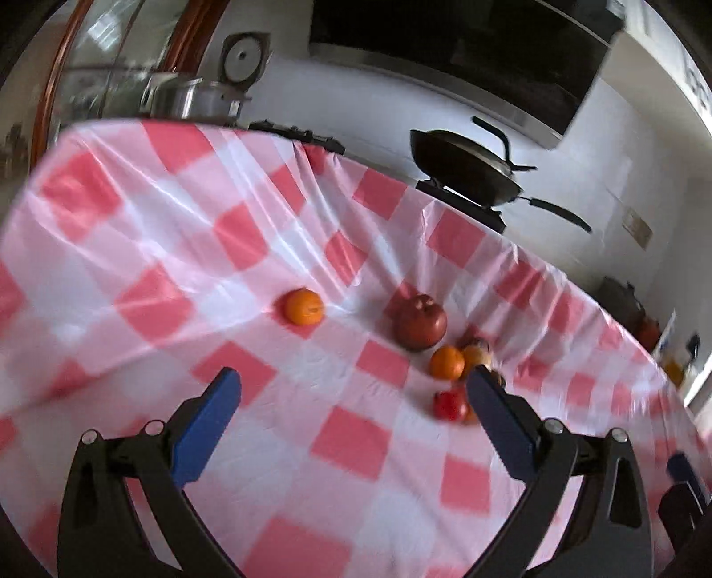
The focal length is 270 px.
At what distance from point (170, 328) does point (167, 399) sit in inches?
2.44

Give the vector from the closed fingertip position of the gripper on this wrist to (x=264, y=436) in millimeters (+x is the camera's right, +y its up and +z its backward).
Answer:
(-66, -71, -42)

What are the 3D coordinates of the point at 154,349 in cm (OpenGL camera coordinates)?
(-16.6, -4.7, -17.9)

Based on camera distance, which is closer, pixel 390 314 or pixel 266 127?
pixel 390 314

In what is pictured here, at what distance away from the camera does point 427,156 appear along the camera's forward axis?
538mm

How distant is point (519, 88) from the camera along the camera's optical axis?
53.0 centimetres

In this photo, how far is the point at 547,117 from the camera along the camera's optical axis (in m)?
0.541

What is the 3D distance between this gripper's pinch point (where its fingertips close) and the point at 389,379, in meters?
0.161

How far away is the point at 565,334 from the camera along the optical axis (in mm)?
307

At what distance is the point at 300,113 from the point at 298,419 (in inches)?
40.33

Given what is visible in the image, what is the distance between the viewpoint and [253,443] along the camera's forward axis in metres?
0.164

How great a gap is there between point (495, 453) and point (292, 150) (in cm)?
43.9

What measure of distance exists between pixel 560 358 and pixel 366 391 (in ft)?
1.013

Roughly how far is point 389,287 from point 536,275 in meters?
0.201

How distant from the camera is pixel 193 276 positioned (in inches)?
8.15

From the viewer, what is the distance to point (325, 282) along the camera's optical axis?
13.00 inches

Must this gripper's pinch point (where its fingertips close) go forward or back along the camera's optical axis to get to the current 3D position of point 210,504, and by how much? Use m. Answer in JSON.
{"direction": "back", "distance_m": 0.019}

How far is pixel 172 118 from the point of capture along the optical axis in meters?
0.605

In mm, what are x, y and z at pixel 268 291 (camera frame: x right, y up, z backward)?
(-91, 1, -276)

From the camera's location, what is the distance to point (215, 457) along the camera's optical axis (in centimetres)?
14.2

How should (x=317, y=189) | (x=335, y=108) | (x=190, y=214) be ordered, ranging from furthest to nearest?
1. (x=335, y=108)
2. (x=317, y=189)
3. (x=190, y=214)

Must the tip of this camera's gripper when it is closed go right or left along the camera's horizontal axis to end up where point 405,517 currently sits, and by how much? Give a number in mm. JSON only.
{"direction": "right", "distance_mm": 37}

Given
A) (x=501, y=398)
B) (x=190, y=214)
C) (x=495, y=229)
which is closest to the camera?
(x=501, y=398)

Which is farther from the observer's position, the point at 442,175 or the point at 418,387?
the point at 442,175

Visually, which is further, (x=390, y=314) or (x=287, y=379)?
(x=390, y=314)

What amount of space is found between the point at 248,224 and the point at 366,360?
185mm

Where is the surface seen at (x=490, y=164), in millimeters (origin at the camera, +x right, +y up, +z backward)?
(274, 260, -464)
